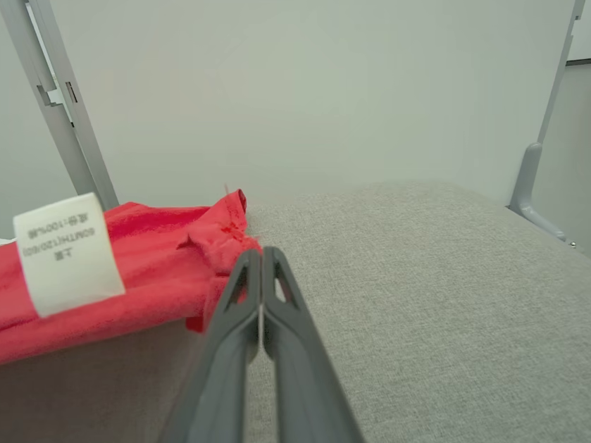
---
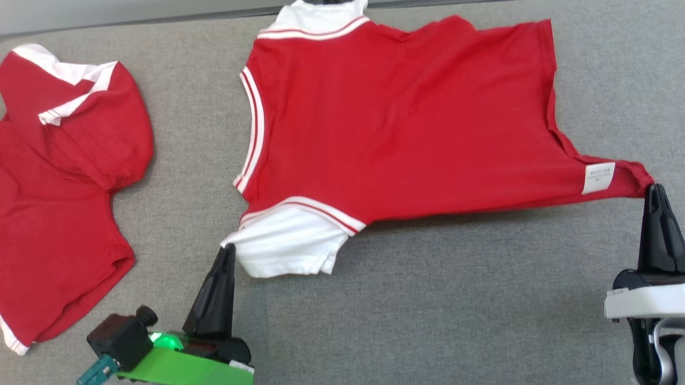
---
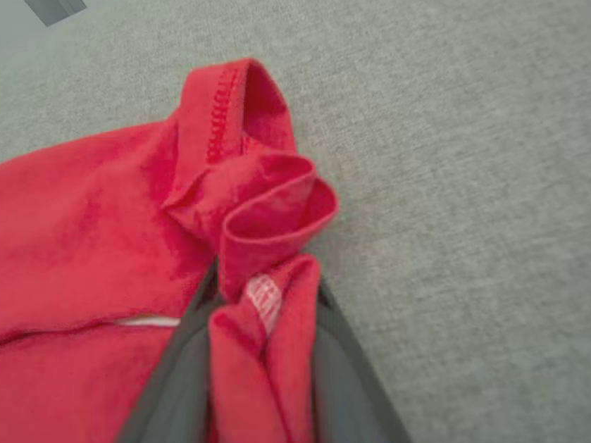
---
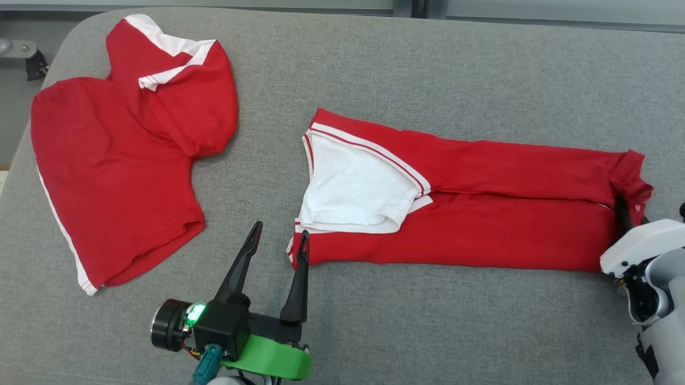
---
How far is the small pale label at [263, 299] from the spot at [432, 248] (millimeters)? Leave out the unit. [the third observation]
45
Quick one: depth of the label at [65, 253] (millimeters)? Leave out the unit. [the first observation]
94
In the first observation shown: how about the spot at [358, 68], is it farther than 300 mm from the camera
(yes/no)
Yes.
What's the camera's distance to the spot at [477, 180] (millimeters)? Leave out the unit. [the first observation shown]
887
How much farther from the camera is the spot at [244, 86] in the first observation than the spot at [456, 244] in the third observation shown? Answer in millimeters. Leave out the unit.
548
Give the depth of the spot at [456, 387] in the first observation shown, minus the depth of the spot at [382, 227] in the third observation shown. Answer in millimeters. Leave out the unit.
105
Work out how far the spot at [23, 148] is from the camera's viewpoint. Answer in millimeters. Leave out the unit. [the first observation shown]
590
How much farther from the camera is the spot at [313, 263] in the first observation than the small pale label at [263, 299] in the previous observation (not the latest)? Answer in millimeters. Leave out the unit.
223
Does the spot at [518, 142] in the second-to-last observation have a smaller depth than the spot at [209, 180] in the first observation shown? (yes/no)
Yes.
